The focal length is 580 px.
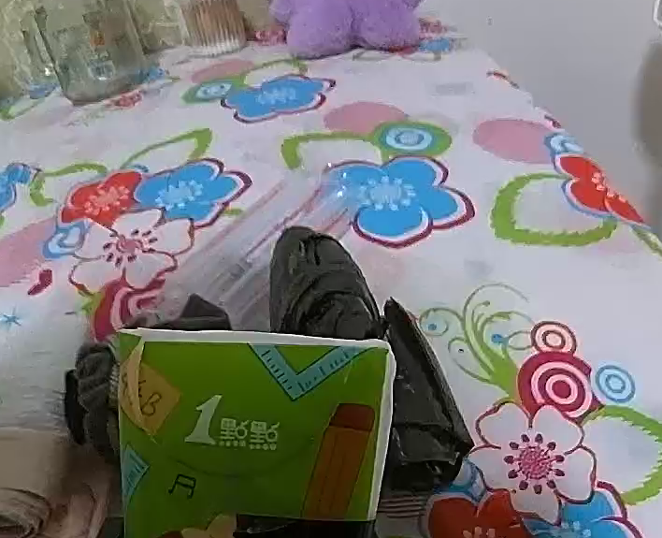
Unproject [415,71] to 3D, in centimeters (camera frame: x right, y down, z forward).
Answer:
(7.0, -15.7, 43.7)

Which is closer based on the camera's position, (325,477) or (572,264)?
(325,477)

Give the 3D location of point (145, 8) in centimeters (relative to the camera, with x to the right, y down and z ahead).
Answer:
(-19.3, -30.4, 58.4)

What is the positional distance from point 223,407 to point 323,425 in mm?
17

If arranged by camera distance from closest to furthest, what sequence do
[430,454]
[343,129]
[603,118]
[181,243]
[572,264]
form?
[430,454]
[572,264]
[181,243]
[343,129]
[603,118]

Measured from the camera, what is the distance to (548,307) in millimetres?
213

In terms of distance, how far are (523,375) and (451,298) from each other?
0.149 ft

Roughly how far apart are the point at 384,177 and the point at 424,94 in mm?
125

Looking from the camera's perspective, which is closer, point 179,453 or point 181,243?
point 179,453

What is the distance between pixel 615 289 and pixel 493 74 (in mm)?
255

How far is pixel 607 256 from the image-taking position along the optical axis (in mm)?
236

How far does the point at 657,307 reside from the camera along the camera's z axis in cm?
20.9

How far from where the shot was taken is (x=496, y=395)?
18.2 centimetres

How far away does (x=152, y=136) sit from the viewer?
0.395 metres

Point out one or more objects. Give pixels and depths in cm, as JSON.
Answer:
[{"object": "black crumpled bag", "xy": [418, 393], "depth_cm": 13.7}, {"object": "flowered bench", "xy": [661, 327], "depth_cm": 20.0}, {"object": "green tissue pack", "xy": [254, 496], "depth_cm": 9.0}]

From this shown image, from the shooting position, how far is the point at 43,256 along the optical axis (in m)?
0.286

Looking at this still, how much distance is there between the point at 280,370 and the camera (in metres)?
0.094

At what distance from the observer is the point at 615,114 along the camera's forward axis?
700 mm
